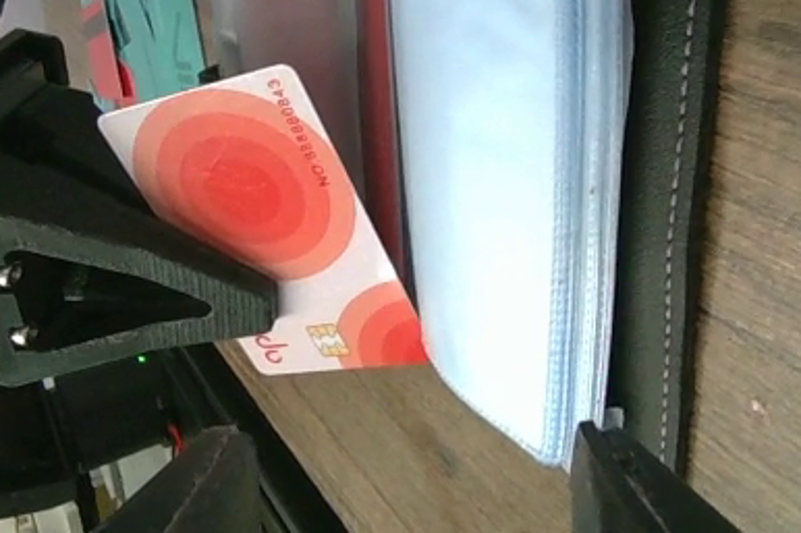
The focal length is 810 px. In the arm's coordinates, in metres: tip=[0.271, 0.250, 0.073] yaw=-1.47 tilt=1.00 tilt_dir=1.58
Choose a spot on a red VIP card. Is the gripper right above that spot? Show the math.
Red VIP card: at (231, 160)
Where the gripper would land: (750, 326)
Error right in the image ≈ -0.102 m
Error up in the image ≈ 0.005 m
Image right, in the arm's axes = (cos(yaw), sin(yaw)) = (cos(-1.47), sin(-1.47)) = (0.101, -0.995)
Image up, in the arm's axes = (-sin(yaw), cos(yaw)) = (0.995, 0.101)
Move = error right × image right + error up × image up = -0.102 × (0.101, -0.995) + 0.005 × (0.995, 0.101) = (-0.005, 0.102) m
Goal = tip + move = (0.271, 0.250) + (-0.005, 0.102) = (0.266, 0.352) m
Distance to move = √((-0.005)² + 0.102²) = 0.102 m
Lined up (within 0.02 m)? 0.102 ≥ 0.02, so no
